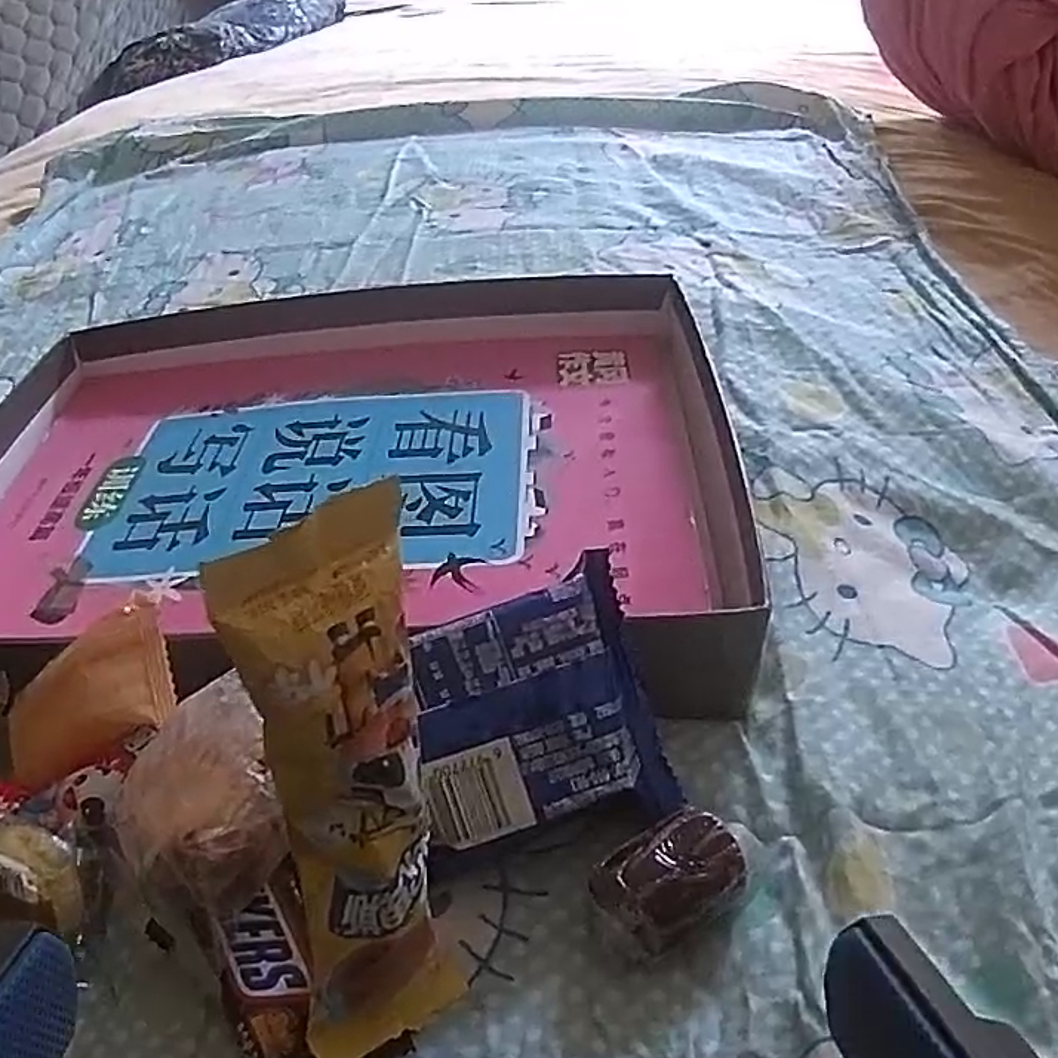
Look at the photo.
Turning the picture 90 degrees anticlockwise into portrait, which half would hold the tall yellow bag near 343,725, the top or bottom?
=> Bottom.
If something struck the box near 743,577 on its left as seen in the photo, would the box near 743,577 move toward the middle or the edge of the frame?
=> The edge.
